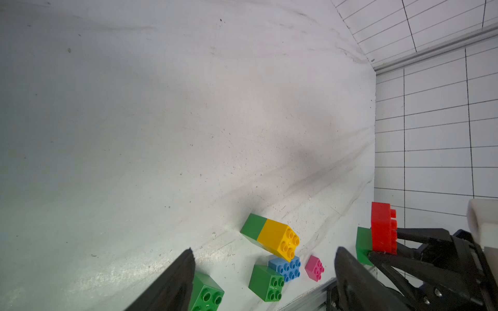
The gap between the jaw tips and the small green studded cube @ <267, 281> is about 0.20 m.
